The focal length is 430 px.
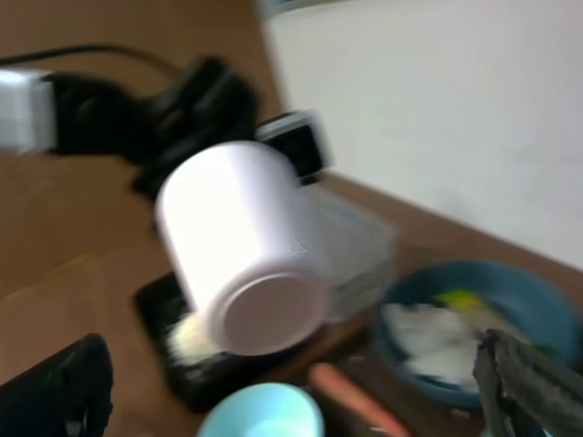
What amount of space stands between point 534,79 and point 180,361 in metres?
0.568

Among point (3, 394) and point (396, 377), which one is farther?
point (396, 377)

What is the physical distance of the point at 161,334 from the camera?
645 millimetres

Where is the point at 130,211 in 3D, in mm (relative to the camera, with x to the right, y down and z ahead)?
(-368, -17, 972)

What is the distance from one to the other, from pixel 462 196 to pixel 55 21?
2.634ft

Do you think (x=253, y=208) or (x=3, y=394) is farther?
(x=253, y=208)

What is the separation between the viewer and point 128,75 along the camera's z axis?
88.5 cm

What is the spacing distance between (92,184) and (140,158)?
2.187 ft

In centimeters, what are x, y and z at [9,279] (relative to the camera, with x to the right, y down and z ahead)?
(-60.3, 13.1, 90.0)

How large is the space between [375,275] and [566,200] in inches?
9.80

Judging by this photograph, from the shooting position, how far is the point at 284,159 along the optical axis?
314mm

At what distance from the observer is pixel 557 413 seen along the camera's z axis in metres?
0.070

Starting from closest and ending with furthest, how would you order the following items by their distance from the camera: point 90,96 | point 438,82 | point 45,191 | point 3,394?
point 3,394 < point 90,96 < point 438,82 < point 45,191

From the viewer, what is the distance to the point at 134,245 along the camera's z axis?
0.947 meters

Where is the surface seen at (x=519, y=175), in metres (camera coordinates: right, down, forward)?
(0.301, -0.057, 0.566)

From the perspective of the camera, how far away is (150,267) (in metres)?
0.839

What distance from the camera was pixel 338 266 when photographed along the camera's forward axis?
0.524 meters

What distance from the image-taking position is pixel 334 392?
0.454 metres

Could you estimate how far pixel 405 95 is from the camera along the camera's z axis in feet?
2.255

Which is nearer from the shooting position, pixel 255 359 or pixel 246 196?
pixel 246 196

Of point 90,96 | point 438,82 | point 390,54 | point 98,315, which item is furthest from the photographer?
point 98,315

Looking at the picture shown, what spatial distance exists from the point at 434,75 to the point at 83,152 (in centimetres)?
50.0

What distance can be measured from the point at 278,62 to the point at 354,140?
304 millimetres
